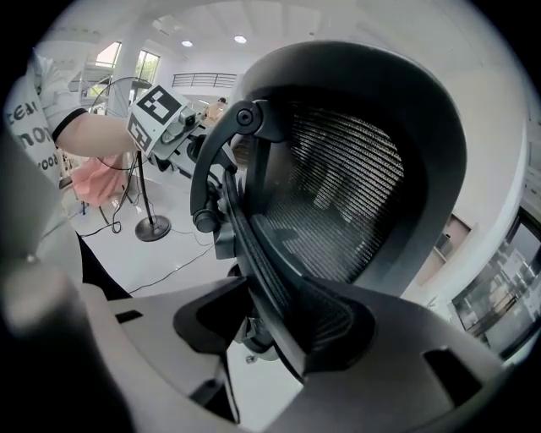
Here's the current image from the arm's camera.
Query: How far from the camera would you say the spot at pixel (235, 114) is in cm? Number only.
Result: 15.6
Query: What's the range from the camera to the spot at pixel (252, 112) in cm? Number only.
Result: 15.9
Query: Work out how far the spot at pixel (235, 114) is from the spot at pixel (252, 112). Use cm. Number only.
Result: 2.5
